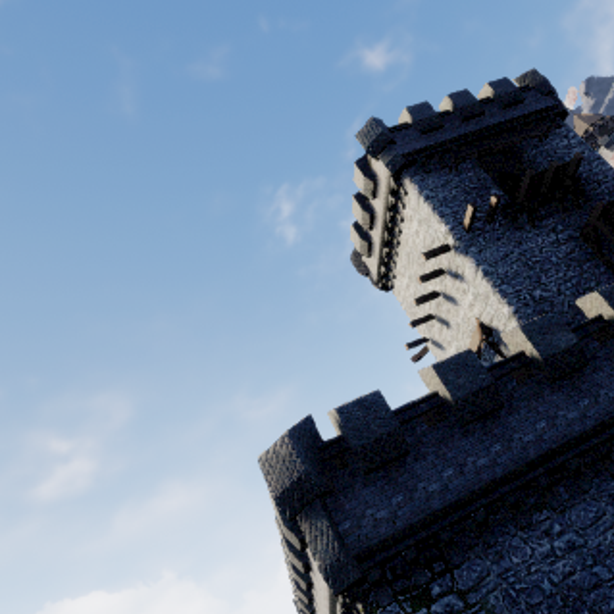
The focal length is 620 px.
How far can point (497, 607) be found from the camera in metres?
14.9

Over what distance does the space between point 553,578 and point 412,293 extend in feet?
66.9

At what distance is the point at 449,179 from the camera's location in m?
29.1

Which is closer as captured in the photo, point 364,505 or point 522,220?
point 364,505

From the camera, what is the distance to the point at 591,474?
16.4 m

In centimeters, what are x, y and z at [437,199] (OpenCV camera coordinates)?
(630, -516, 2837)

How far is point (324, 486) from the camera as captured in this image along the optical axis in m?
15.9

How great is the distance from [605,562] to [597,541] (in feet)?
1.61

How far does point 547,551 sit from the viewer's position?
1546 cm

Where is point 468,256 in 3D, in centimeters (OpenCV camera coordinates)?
(725, -227, 2662)

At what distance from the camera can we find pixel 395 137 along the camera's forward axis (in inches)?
1187

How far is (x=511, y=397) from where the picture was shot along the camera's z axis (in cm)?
1722

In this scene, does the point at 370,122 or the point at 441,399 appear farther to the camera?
the point at 370,122

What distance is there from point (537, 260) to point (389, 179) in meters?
8.46

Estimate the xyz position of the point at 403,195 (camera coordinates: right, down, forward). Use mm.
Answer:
(4987, -5719, 30475)

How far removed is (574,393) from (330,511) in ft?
24.9

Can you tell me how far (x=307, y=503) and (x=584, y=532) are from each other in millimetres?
7069

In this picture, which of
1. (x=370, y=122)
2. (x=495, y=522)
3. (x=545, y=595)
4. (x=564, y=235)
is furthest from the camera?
(x=370, y=122)

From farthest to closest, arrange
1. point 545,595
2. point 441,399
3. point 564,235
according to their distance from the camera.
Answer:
point 564,235 > point 441,399 > point 545,595

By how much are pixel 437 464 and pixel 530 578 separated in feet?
11.0

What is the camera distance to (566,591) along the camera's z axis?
14948mm

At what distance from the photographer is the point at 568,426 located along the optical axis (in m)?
16.7

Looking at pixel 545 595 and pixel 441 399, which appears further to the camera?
pixel 441 399
